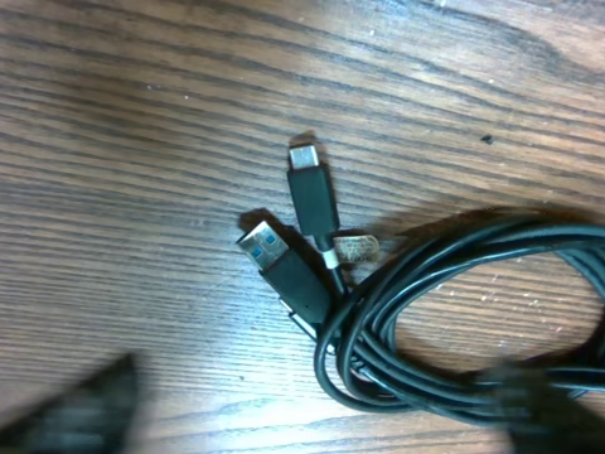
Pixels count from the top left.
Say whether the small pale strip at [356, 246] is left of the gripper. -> no
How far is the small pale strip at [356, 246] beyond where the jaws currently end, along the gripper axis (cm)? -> roughly 5.4 cm
